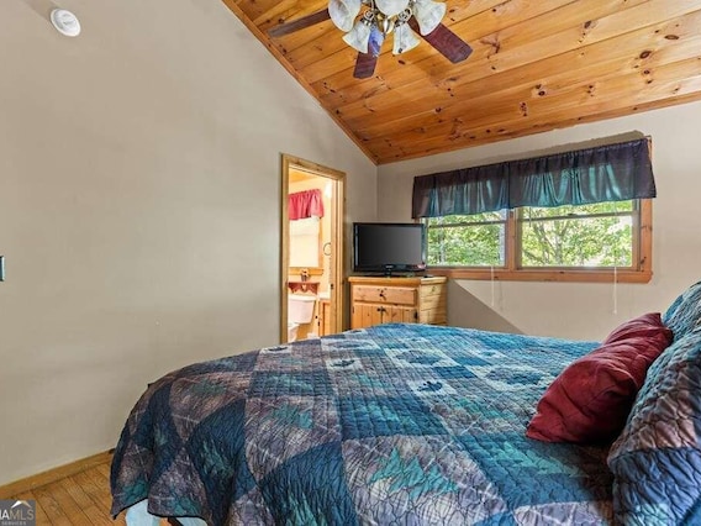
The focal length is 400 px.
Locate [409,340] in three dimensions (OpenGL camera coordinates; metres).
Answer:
(0.31, -0.40, -2.10)

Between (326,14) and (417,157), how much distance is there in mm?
2357

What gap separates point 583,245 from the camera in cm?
331

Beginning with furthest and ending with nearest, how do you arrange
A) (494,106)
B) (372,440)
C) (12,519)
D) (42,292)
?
(494,106)
(42,292)
(12,519)
(372,440)

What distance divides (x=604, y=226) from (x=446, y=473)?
3071 millimetres

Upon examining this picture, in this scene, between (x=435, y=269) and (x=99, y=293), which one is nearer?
(x=99, y=293)

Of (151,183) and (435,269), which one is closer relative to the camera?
(151,183)

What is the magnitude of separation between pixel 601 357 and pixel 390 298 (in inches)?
109

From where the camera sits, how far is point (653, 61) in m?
2.61

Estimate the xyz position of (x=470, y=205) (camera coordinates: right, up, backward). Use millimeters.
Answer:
(1149, 547, -3839)

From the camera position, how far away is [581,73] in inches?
111

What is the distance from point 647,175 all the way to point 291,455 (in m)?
3.21

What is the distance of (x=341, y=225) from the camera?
4.17 meters

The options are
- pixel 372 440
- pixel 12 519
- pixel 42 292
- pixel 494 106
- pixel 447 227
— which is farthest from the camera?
pixel 447 227

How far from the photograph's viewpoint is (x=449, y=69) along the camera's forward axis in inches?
122

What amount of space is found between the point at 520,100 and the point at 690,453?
3.10m

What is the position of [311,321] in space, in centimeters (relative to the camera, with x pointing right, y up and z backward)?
(-48, -73, -497)

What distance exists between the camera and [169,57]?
2.73 m

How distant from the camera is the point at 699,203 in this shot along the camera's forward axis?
109 inches

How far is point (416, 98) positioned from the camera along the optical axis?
3.49 metres

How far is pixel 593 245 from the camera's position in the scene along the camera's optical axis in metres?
3.26

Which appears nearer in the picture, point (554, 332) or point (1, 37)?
point (1, 37)

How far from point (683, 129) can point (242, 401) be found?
340cm
